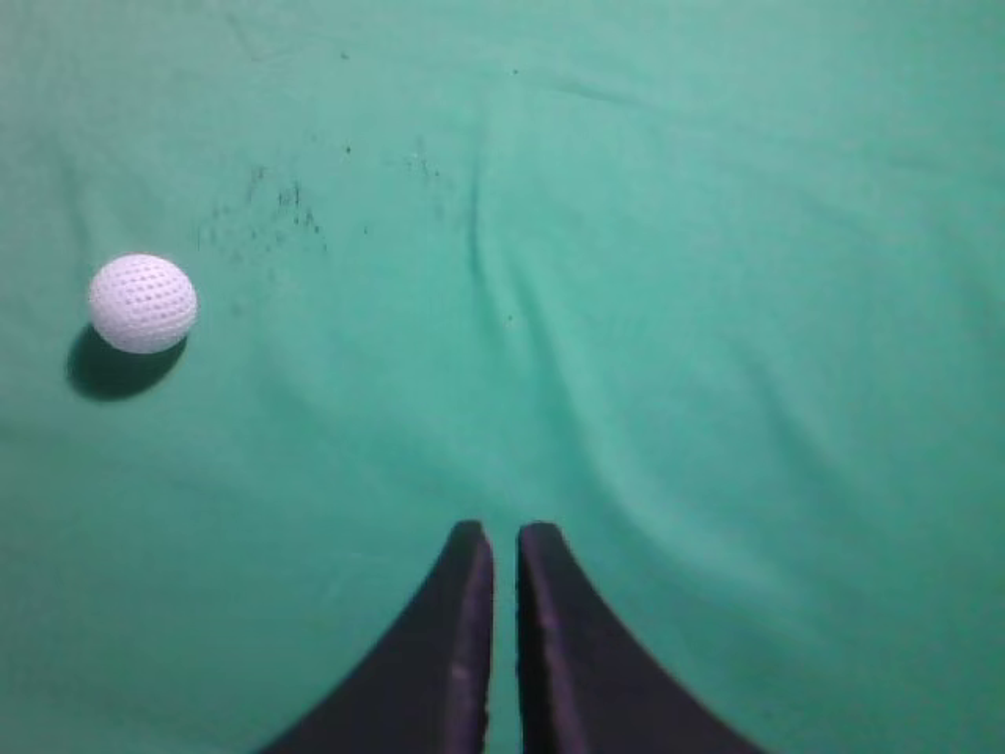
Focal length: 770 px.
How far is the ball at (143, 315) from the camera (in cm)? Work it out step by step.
True size ≈ 4.0 cm
Edges: (143, 253), (143, 354)
Size in the image = 354 - 253 = 101 px
Distance from the camera = focal length * true size / size in the image = 770 * 4.0 / 101 = 30.5 cm
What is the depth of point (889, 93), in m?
0.397
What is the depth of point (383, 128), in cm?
37.3
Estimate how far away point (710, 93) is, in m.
0.391
